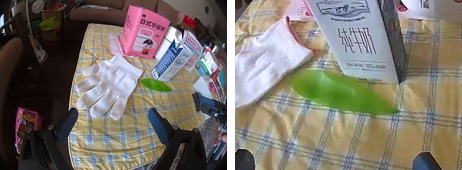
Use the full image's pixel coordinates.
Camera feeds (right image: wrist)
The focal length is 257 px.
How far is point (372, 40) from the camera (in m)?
0.19
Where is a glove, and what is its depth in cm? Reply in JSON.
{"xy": [252, 70], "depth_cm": 29.7}
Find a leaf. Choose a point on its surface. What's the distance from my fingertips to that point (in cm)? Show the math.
Where the fingertips would meet: pixel (335, 154), depth ≈ 12.9 cm
Leaf: pixel (339, 93), depth ≈ 23.8 cm
Ahead = object depth − fingertip depth = 23.8 − 12.9 = 10.9 cm
Right of the fingertips ≈ 0.5 cm
Down from the fingertips ≈ -2.8 cm
Distance = √(ahead² + right² + down²) = √(10.9² + 0.5² + (-2.8)²) = 11.3 cm
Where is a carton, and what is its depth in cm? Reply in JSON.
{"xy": [351, 7], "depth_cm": 17.2}
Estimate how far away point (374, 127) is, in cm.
21.0
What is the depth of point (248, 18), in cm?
37.8
